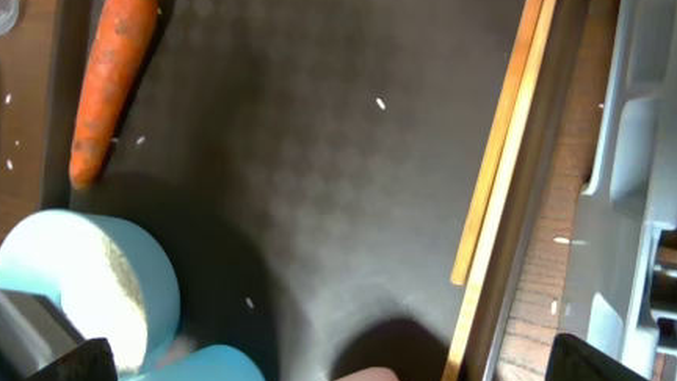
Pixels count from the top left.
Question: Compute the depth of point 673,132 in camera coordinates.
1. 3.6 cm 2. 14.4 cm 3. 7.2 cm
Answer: 2

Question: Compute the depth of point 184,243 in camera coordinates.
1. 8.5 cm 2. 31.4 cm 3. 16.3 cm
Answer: 2

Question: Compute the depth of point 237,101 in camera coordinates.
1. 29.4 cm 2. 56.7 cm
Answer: 1

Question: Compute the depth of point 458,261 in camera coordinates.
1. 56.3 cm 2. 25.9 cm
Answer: 2

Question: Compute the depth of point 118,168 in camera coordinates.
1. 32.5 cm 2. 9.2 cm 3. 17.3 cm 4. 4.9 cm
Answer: 1

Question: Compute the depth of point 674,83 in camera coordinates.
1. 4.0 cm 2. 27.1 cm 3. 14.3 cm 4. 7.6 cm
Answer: 3

